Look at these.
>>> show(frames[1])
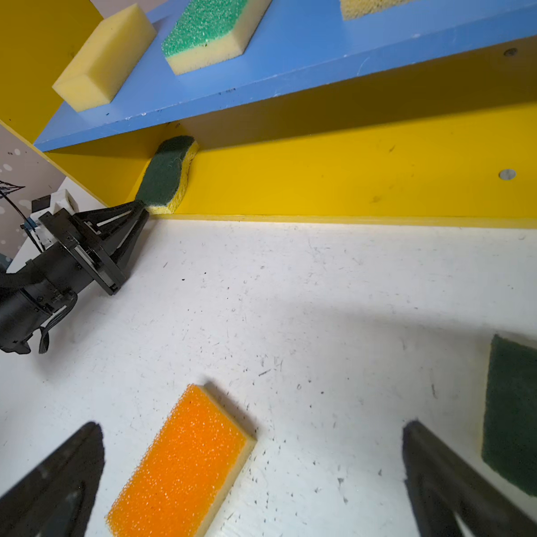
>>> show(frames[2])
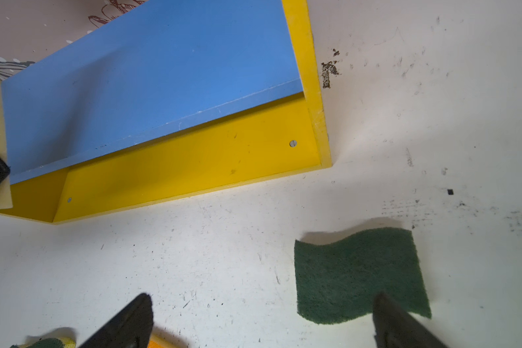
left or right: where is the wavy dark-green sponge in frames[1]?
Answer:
left
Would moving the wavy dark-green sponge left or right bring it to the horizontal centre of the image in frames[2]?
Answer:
left
